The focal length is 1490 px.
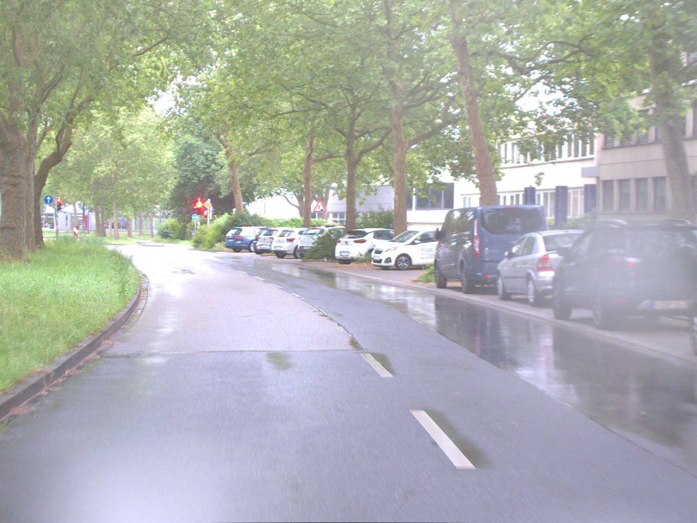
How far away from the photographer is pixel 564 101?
5253cm

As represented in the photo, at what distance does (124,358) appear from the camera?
1865cm

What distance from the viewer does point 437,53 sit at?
5039 centimetres

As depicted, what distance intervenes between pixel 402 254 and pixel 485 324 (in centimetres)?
1889

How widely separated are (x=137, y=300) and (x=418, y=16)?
1031 inches

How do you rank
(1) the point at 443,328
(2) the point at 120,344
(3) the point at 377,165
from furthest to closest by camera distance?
1. (3) the point at 377,165
2. (1) the point at 443,328
3. (2) the point at 120,344

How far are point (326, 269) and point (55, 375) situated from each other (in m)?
47.6

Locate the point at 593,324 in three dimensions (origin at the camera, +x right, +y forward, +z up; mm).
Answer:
(3803, 23270, -969)

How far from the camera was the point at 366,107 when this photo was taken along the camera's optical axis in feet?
213

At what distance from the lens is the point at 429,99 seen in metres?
62.6

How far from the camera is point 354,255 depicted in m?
56.7

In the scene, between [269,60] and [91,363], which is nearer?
[91,363]

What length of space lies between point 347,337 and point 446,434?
983 centimetres

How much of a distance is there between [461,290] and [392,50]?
22.1m

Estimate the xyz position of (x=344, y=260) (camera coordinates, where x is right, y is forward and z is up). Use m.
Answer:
(-0.16, 61.66, 0.04)

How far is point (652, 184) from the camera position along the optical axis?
6304cm

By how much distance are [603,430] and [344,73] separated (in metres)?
47.4

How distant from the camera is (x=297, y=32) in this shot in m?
54.0

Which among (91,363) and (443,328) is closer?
(91,363)

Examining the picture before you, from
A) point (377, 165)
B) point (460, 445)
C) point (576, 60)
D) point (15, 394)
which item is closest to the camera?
point (460, 445)

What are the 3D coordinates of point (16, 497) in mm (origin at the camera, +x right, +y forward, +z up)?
(-1937, 8701, -1369)

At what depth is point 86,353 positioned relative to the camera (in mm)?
17583

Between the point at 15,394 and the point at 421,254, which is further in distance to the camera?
the point at 421,254
